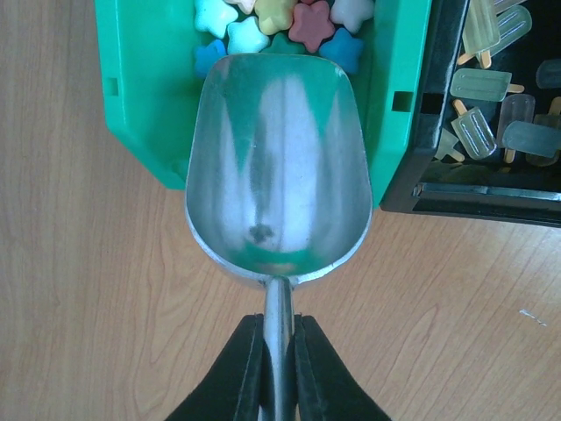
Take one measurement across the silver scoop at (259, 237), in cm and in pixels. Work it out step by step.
True size ≈ 5.0 cm
Opposite edges: (195, 237), (364, 237)
Size in the image = 364 - 195 = 169 px
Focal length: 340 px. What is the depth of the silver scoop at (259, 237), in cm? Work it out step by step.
Distance = focal length * true size / size in the image = 340 * 5.0 / 169 = 10.1 cm
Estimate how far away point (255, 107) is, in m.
0.123
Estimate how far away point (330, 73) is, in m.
0.127
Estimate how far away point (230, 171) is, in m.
0.114
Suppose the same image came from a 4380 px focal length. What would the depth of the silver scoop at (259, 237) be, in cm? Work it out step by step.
Distance = focal length * true size / size in the image = 4380 * 5.0 / 169 = 129.6 cm
